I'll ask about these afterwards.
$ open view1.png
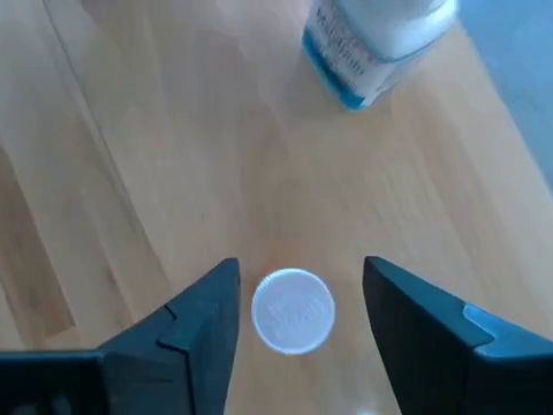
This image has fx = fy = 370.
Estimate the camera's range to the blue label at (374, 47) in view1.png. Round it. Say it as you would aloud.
Fourteen centimetres.
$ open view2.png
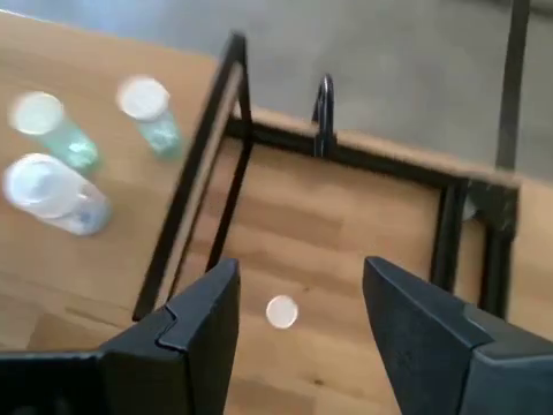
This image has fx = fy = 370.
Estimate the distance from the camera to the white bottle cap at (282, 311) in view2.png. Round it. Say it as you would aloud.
Thirty-two centimetres.
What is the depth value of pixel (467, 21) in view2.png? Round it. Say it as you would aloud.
One hundred fifty-seven centimetres.
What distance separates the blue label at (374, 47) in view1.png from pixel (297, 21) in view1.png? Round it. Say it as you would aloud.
Seven centimetres.
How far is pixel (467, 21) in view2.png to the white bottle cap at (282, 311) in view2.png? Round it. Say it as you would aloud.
One hundred seventy-two centimetres.
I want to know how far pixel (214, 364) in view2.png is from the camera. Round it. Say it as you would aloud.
Seven centimetres.
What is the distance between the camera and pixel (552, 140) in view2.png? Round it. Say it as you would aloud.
One hundred forty-three centimetres.
